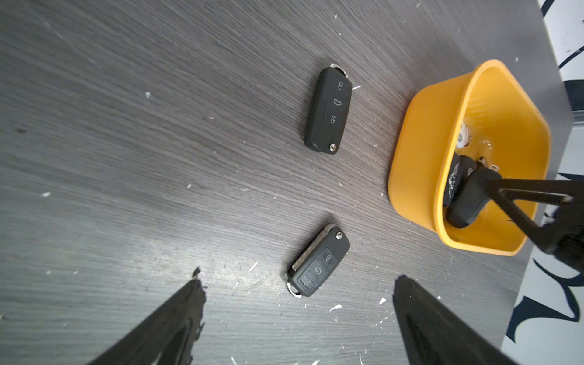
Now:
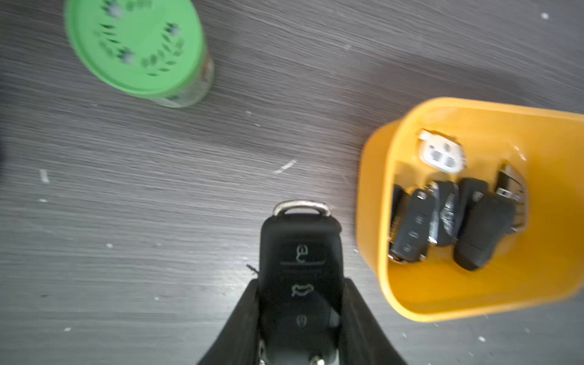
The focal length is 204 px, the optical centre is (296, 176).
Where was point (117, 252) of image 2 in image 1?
[155, 107]
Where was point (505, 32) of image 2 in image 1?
[498, 58]
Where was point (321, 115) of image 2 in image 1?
[387, 54]
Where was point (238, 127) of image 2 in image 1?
[323, 26]
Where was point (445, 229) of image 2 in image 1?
[449, 191]
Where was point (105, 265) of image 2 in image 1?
[132, 119]
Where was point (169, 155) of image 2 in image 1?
[250, 17]
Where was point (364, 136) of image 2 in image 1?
[411, 91]
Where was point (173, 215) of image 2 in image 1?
[236, 88]
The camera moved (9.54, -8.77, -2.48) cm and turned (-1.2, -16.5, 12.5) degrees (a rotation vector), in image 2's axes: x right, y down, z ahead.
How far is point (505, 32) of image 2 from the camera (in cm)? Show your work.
Same point in image 1: (498, 58)
Lens distortion: small, but non-square pixels can throw off triangulation
Estimated depth ≈ 23.6 cm
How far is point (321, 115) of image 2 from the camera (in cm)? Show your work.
Same point in image 1: (387, 54)
Lens distortion: small, but non-square pixels can throw off triangulation
Estimated depth ≈ 19.8 cm
